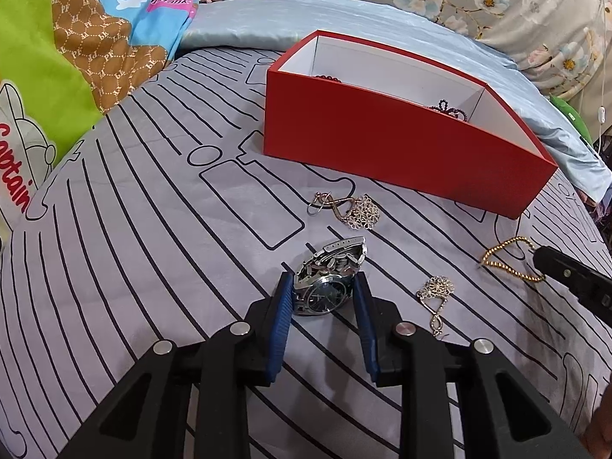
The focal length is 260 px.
For the silver watch, the width is 2.9 cm.
The distance from the camera to the red box is 15.5 cm.
